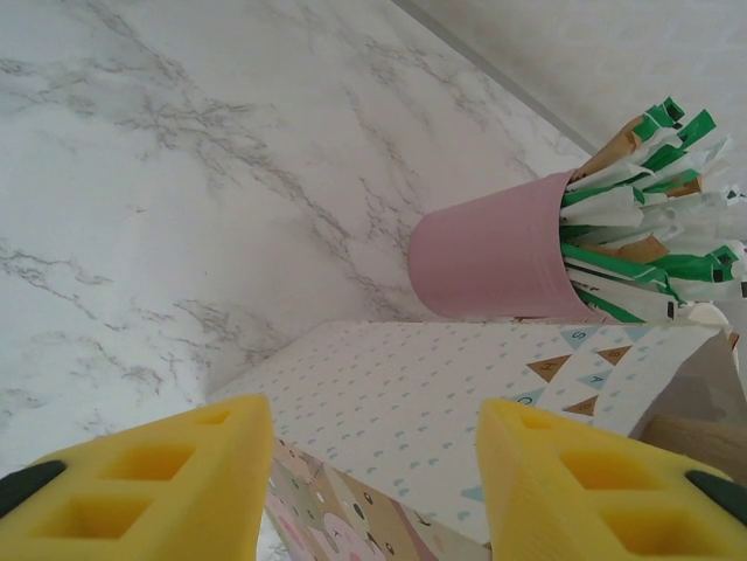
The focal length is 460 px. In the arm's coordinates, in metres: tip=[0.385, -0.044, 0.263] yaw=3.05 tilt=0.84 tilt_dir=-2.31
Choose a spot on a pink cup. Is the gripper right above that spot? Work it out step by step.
Pink cup: at (490, 263)
Spot straight below the gripper: (167, 362)
Error right in the image ≈ 0.205 m
Error up in the image ≈ 0.075 m
Image right, in the arm's axes = (cos(yaw), sin(yaw)) = (cos(3.05), sin(3.05)) = (-0.996, 0.091)
Image up, in the arm's axes = (-sin(yaw), cos(yaw)) = (-0.091, -0.996)
Move = error right × image right + error up × image up = 0.205 × (-0.996, 0.091) + 0.075 × (-0.091, -0.996) = (-0.211, -0.056) m
New position = tip + move = (0.385, -0.044) + (-0.211, -0.056) = (0.174, -0.100) m
Length of the move = √((-0.211)² + (-0.056)²) = 0.218 m
Lined up (within 0.02 m)? 0.218 ≥ 0.02, so no
